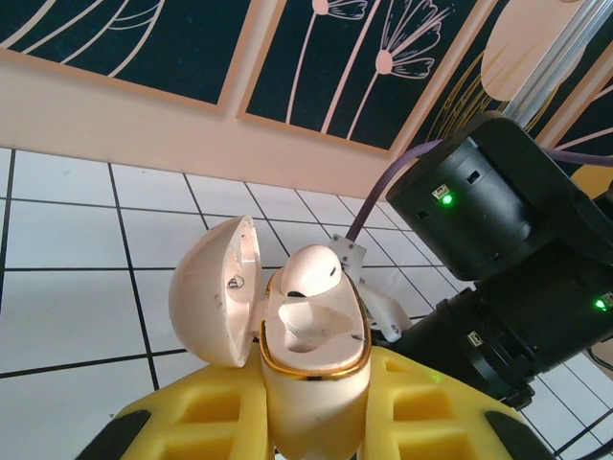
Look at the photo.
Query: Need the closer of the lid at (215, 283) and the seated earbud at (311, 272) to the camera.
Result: The lid.
